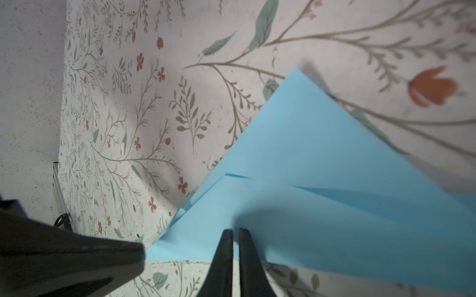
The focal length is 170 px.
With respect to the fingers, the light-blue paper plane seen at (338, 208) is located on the right.
